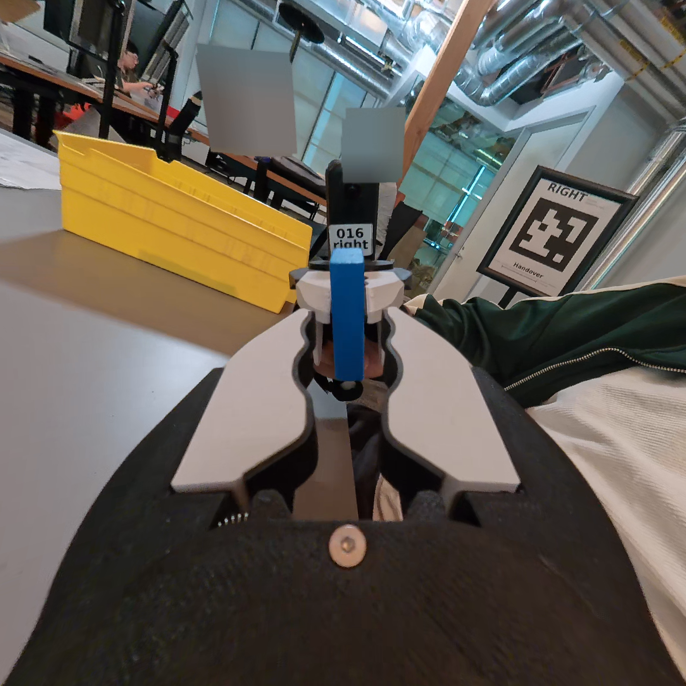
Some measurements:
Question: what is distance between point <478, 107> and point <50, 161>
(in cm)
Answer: 446.1 centimeters

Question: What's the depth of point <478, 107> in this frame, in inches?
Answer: 140.4 inches

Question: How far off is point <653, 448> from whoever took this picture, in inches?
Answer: 9.1 inches

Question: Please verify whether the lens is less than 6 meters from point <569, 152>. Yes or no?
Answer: yes

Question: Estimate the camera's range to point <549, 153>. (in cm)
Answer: 293.9 centimeters

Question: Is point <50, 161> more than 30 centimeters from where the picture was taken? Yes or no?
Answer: yes

